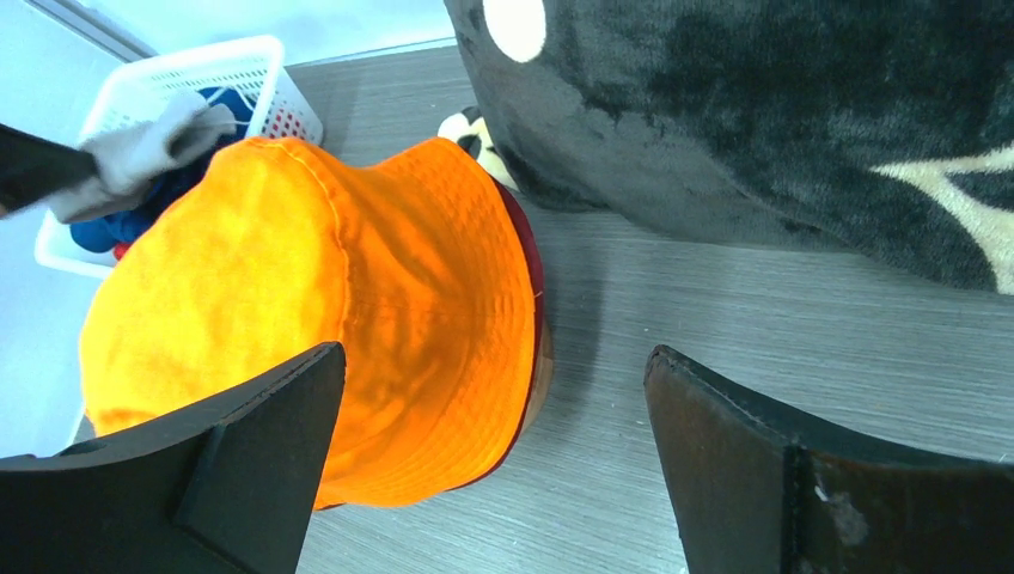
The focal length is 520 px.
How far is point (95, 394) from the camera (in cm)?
21.2
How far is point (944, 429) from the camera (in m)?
0.279
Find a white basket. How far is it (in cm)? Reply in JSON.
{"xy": [237, 65], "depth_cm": 55.4}
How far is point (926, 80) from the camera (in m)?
0.177
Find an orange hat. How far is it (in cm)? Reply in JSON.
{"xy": [307, 251], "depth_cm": 20.1}
